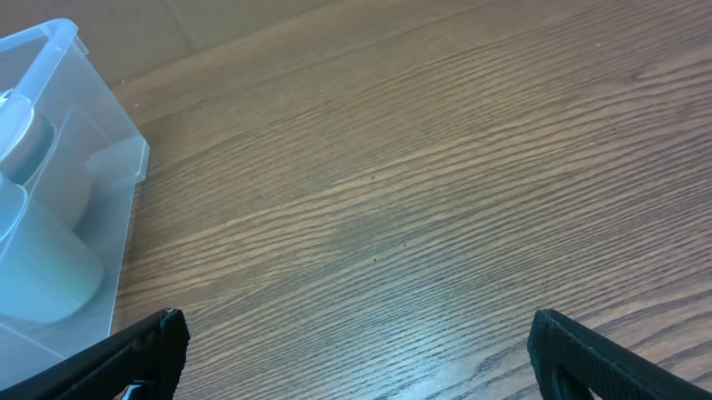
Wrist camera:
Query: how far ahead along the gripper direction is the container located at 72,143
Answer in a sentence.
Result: The gripper's remaining advance to be level with the container located at 72,143 is 19.7 cm.
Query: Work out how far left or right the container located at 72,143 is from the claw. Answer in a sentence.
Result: The side-to-side move that centers the gripper on the container located at 72,143 is 21.9 cm left.
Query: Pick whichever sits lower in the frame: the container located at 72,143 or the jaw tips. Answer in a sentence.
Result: The jaw tips are lower in the frame.
